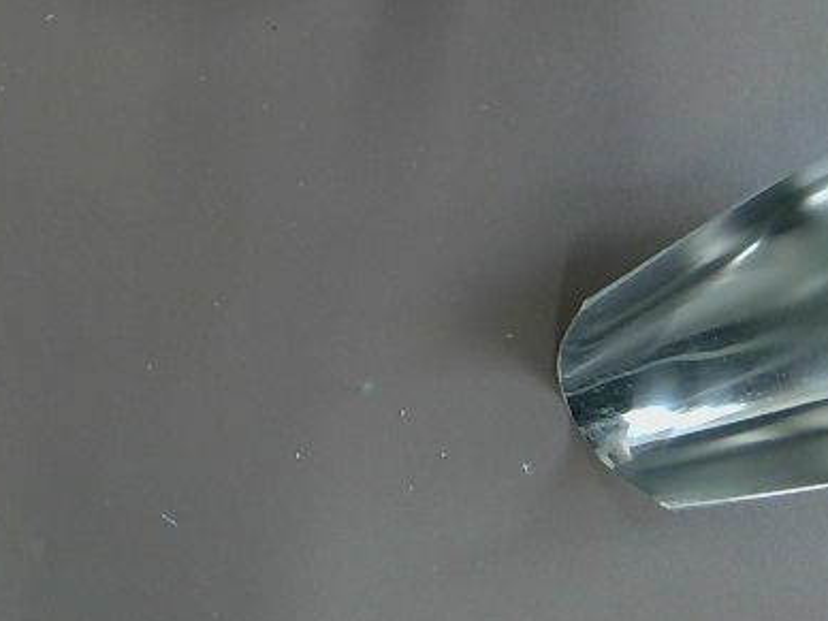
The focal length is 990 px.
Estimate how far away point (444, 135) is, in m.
0.340
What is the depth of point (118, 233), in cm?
33.7
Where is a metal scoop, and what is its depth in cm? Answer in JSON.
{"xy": [794, 331], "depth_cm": 31.3}
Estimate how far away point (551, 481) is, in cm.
32.6
